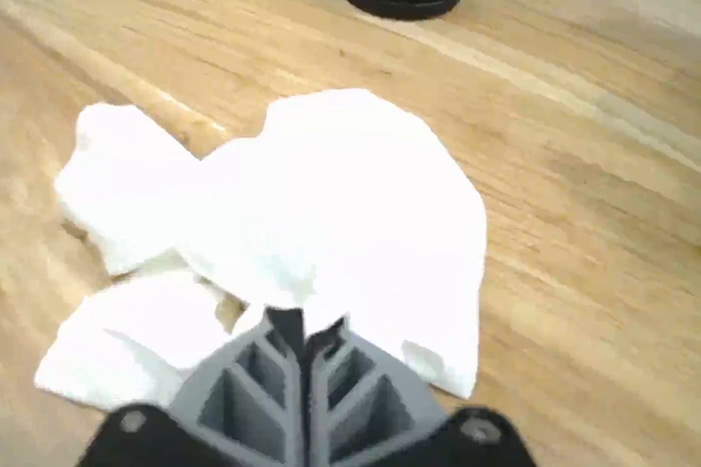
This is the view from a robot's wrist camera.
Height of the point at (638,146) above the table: 0 centimetres.
